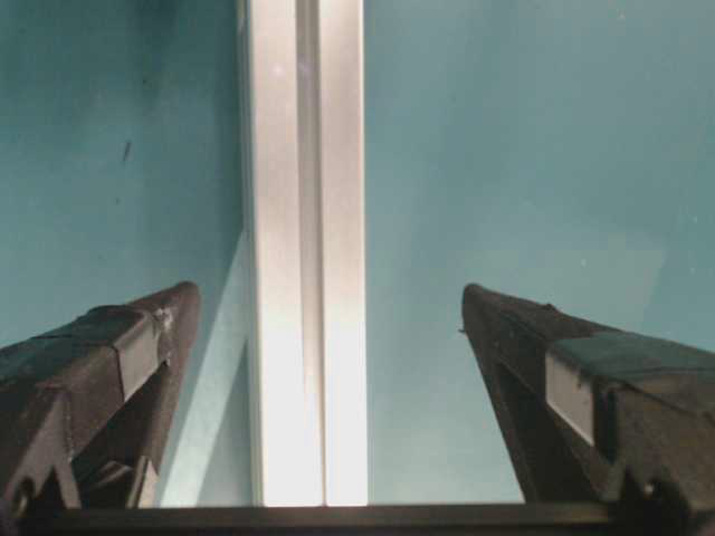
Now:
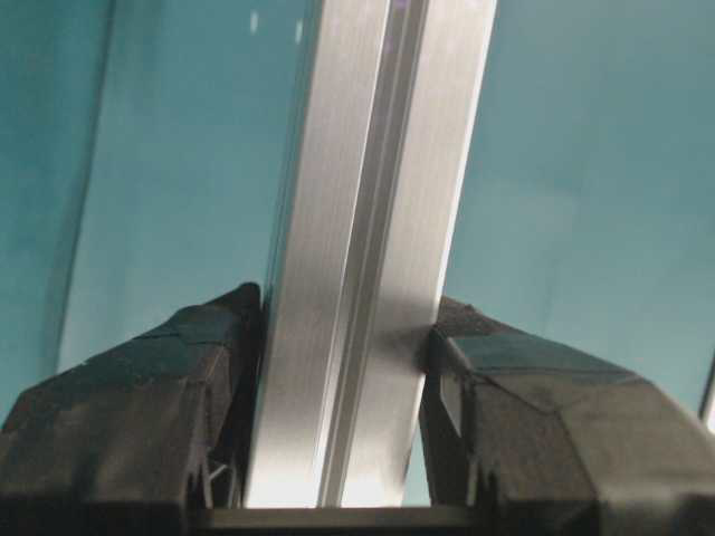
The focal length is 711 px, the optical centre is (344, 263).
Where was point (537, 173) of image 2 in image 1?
[591, 153]
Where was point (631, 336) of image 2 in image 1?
out of view
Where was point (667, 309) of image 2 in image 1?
out of view
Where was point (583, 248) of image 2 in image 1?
[665, 302]
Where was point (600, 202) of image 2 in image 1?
[700, 216]
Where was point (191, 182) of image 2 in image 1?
out of view
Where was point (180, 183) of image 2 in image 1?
out of view
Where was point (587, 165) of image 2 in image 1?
[681, 143]
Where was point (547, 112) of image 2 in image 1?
[618, 31]
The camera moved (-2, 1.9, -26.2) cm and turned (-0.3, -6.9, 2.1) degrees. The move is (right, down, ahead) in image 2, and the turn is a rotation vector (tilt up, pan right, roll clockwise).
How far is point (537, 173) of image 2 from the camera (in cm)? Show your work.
Same point in image 1: (591, 153)
Lens distortion: small
Without the rotation = (591, 153) rotated by (0.3, 6.9, -2.1) degrees = (687, 132)
Shift in x = 687 − 537 = 150 px
Pixels from centre = 687 − 344 = 343 px
Depth = (focal length × move right − pixels from centre × move ahead) ÷ shift = (711 × (-2) − 343 × (-26.2)) ÷ 150 = (-1422 − (-8986.6)) ÷ 150 = 7564.6 ÷ 150 = 50.4 cm
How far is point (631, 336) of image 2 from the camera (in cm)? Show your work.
Same point in image 1: out of view, so can't triangulate
Depth by eye ≈ 52.2 cm
